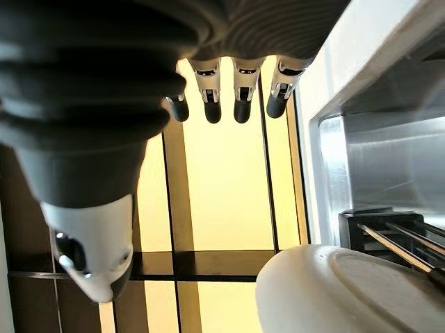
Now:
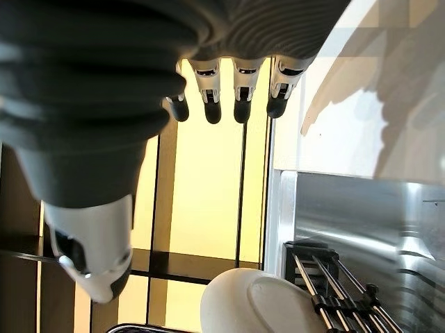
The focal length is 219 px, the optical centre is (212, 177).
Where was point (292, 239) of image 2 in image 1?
[351, 207]
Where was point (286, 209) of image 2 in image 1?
[335, 172]
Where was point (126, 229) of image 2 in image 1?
on the gripper
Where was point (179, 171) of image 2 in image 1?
[191, 159]
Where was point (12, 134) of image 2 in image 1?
on the gripper
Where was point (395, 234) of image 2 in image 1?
out of view
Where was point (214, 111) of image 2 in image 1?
on the gripper
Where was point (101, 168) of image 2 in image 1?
on the gripper
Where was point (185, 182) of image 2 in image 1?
[201, 170]
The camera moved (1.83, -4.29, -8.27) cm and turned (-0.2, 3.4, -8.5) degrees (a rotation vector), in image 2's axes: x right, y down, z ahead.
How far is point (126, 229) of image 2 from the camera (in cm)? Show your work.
Match in image 1: it moves with the camera, so can't triangulate
Depth by eye ≈ 7.2 cm
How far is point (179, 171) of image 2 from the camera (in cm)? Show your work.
Match in image 1: (191, 159)
Lens distortion: small
Without the rotation = (191, 159) rotated by (0.2, -3.4, 8.5) degrees = (181, 154)
Disparity in y = 154 - 171 = -17 px
Pixels from centre = 154 - 177 = -23 px
Depth = (focal length * move down - pixels from centre * move ahead) / disparity = (219 * (-4.29) - (-23) * (-8.27)) / (-17) = (-939.51 - 190.21) / (-17) = -1129.72 / (-17) = 66.5 cm
